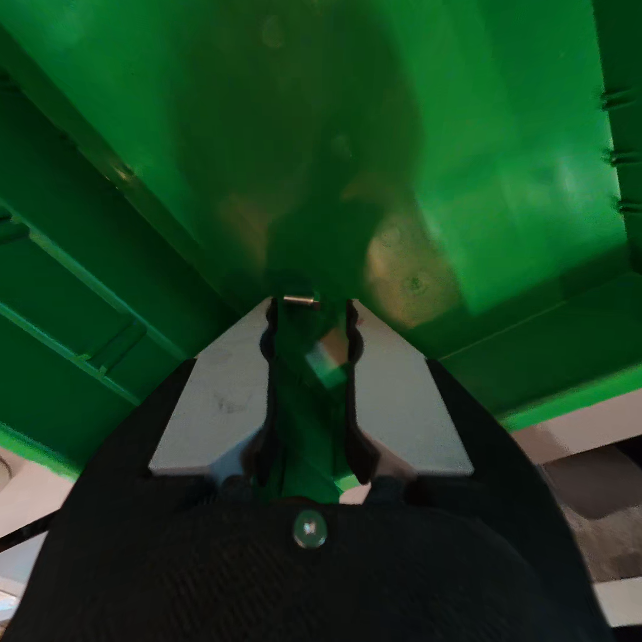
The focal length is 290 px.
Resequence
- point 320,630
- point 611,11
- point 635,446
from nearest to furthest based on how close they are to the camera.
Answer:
point 320,630 → point 611,11 → point 635,446

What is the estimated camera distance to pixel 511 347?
0.161m

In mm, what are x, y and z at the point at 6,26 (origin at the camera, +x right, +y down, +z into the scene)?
(-115, -107, 104)

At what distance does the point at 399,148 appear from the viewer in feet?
0.410

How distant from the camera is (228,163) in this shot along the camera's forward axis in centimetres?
12.7

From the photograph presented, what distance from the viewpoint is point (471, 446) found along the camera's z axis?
0.223 ft

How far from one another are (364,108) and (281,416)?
14.7 cm

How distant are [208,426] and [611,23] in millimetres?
180

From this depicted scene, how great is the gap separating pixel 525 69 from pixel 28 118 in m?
0.190

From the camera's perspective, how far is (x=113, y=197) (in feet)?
0.417

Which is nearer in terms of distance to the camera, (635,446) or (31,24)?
(31,24)

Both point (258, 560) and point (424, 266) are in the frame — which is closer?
point (258, 560)

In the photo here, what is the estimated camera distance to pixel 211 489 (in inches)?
2.50

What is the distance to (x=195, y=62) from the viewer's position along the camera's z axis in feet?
0.361

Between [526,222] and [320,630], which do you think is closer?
[320,630]

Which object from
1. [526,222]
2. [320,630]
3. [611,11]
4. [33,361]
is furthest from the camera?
[526,222]

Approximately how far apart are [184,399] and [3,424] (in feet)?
0.132

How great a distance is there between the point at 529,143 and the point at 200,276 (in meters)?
0.162

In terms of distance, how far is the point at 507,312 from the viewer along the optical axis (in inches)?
6.47

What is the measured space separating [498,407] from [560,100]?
132 millimetres

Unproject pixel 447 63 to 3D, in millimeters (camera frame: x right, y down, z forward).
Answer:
(47, -96, 111)

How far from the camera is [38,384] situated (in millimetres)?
75

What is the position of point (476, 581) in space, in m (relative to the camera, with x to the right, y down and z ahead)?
(0.024, 0.040, 0.044)
